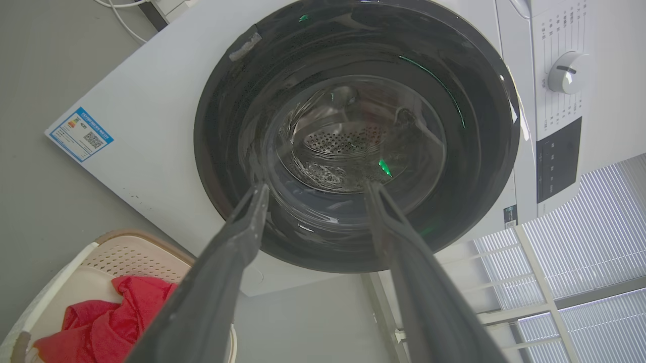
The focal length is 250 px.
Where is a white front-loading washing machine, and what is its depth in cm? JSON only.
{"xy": [310, 96], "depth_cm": 38.5}
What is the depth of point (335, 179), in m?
0.525
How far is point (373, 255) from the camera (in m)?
0.522
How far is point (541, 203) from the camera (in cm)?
50.4
